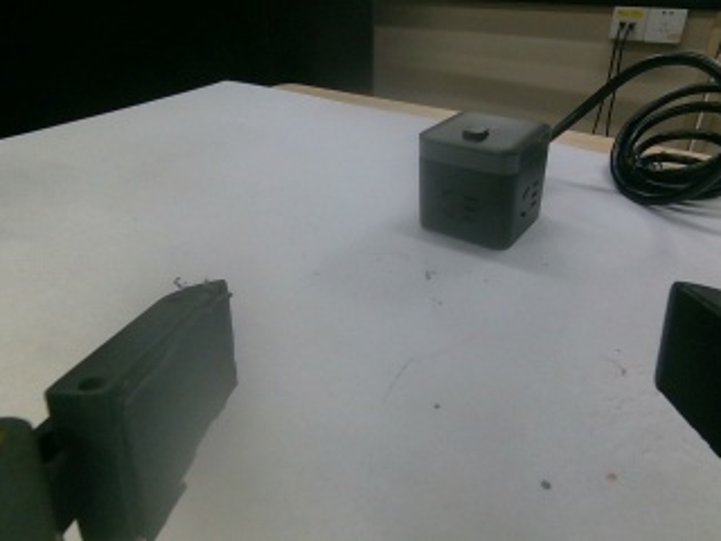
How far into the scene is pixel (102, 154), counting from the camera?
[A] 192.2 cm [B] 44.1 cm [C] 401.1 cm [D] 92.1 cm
[B]
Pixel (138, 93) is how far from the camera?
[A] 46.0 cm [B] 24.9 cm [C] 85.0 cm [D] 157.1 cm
[C]
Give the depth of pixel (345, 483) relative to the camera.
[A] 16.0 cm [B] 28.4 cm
[A]
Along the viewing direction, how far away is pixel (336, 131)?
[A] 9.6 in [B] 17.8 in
[B]
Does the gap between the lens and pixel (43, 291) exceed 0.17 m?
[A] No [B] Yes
[B]
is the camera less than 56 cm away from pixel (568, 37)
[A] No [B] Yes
[A]
